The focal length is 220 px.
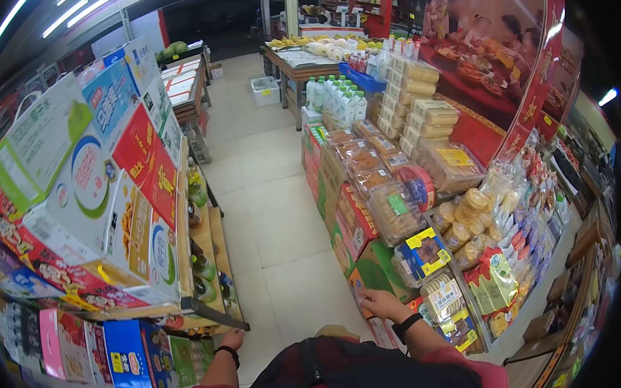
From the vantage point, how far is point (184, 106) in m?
1.47

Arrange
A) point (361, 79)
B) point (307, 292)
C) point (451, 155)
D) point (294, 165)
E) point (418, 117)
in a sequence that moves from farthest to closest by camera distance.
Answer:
1. point (294, 165)
2. point (307, 292)
3. point (361, 79)
4. point (418, 117)
5. point (451, 155)

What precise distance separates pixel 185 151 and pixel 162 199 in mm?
455

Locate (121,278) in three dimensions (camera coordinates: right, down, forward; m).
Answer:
(-0.438, 0.202, 0.346)

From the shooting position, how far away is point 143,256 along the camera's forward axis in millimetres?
440

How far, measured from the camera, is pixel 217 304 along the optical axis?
2.726ft

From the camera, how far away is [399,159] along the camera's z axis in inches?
41.77

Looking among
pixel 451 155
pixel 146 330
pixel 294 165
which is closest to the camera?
pixel 146 330

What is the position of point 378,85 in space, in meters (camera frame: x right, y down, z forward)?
(0.420, -0.648, 1.180)

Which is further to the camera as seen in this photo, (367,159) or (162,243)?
(367,159)

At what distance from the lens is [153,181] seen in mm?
610

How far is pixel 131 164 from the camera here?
48.7 centimetres

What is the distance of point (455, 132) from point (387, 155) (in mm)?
421

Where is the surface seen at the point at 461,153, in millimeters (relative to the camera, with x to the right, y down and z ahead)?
(735, -192, 875)

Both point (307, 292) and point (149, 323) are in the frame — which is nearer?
point (149, 323)

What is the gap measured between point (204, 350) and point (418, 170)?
144.0 centimetres

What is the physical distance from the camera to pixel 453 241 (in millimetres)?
721

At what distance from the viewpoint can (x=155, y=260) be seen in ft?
1.62

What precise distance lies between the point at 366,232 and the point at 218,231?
1.01m

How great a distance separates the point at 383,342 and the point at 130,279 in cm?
129.3

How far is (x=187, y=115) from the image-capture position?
1497mm

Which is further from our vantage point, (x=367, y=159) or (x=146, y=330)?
(x=367, y=159)

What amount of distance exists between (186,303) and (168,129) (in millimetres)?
752
